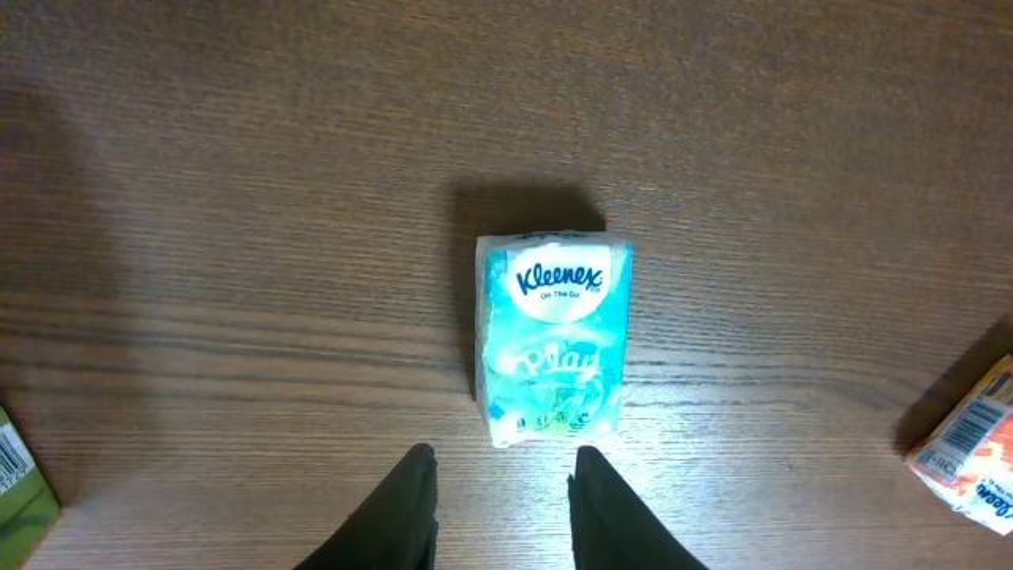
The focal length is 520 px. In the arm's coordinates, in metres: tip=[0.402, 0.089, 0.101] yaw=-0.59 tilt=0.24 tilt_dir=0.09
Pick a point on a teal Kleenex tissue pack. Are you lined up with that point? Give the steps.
Teal Kleenex tissue pack: at (553, 336)
Going straight down, the gripper lands at: (449, 294)
Error right in the picture: about 0.032 m
Error up in the picture: about -0.007 m
Picture right, in the arm's axes = (cos(yaw), sin(yaw)) = (cos(-0.59), sin(-0.59)) = (0.831, -0.556)
Picture up, in the arm's axes = (-sin(yaw), cos(yaw)) = (0.556, 0.831)
Move = error right * picture right + error up * picture up = 0.032 * (0.831, -0.556) + (-0.007) * (0.556, 0.831) = (0.023, -0.024) m
Target = tip + move = (0.402, 0.089) + (0.023, -0.024) = (0.425, 0.065) m
Distance to move = sqrt(0.023^2 + (-0.024)^2) = 0.033 m
Lined up (within 0.02 m)? 0.033 >= 0.02, so no
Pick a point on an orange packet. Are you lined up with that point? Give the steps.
Orange packet: at (969, 444)
Going straight down, the gripper lands at: (449, 294)
Error right in the picture: about 0.245 m
Error up in the picture: about -0.080 m
Picture right, in the arm's axes = (cos(yaw), sin(yaw)) = (cos(-0.59), sin(-0.59)) = (0.831, -0.556)
Picture up, in the arm's axes = (-sin(yaw), cos(yaw)) = (0.556, 0.831)
Move = error right * picture right + error up * picture up = 0.245 * (0.831, -0.556) + (-0.080) * (0.556, 0.831) = (0.159, -0.203) m
Target = tip + move = (0.402, 0.089) + (0.159, -0.203) = (0.561, -0.114) m
Distance to move = sqrt(0.159^2 + (-0.203)^2) = 0.258 m
Lined up (within 0.02 m)? 0.258 >= 0.02, so no
